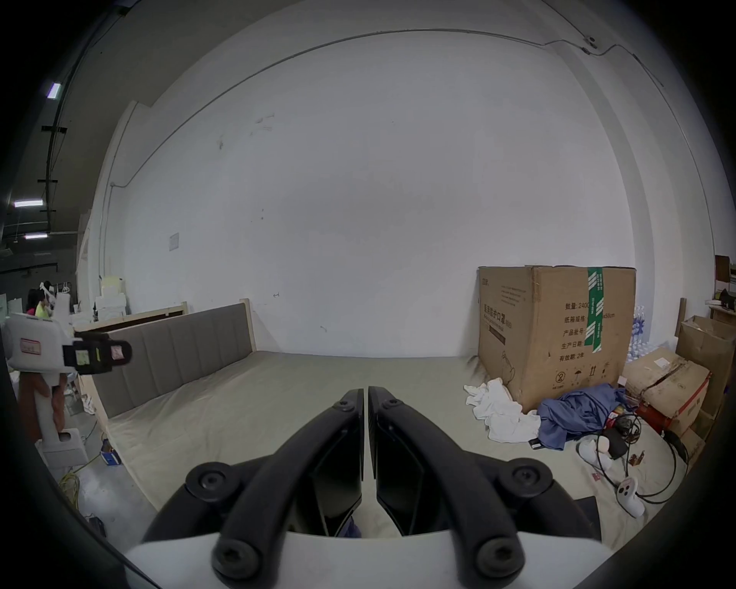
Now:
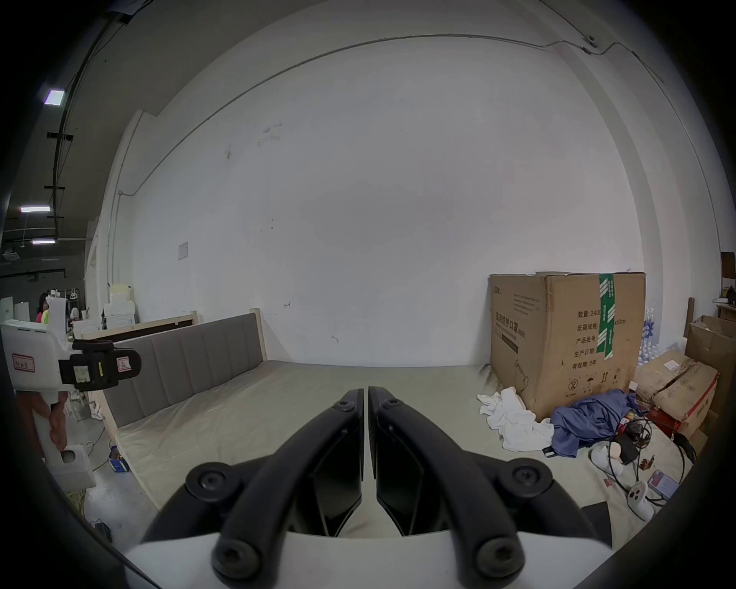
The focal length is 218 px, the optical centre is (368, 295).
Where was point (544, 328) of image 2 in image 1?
[530, 319]
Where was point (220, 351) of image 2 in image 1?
[210, 341]
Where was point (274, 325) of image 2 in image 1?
[263, 315]
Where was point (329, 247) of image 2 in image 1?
[319, 238]
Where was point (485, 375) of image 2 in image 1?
[472, 367]
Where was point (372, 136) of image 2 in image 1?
[364, 127]
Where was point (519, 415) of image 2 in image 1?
[506, 406]
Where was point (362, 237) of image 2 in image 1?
[351, 228]
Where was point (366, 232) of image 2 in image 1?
[356, 222]
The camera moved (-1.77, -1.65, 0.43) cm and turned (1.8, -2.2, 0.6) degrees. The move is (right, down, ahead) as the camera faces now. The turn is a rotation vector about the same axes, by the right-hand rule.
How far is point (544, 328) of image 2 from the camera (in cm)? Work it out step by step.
Match in image 1: (530, 319)
Lens distortion: too large to triangulate
Depth by eye ~ 50.2 cm
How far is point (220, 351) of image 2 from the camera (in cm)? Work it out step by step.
Match in image 1: (210, 341)
Lens distortion: too large to triangulate
Depth by eye ~ 106.9 cm
